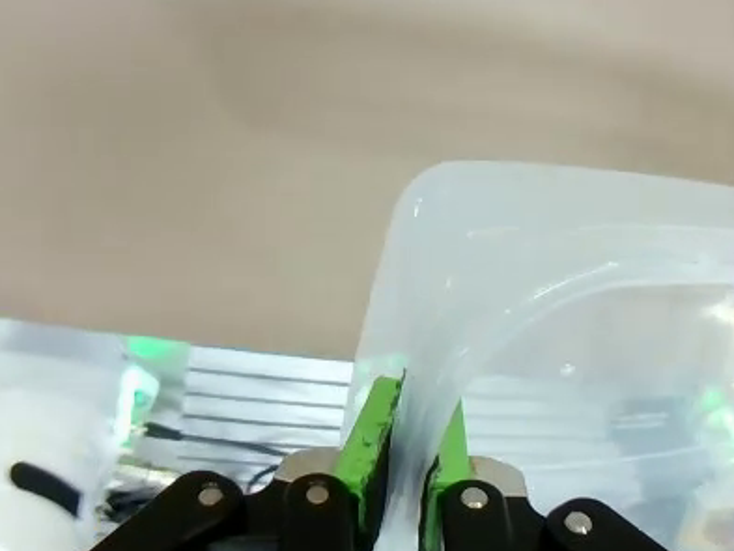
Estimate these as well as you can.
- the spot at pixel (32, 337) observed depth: 51.1 centimetres
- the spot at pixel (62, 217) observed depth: 35.6 centimetres
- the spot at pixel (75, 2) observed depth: 29.5 centimetres
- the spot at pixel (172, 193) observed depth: 36.0 centimetres
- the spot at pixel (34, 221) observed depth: 35.4 centimetres
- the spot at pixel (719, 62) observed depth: 36.5 centimetres
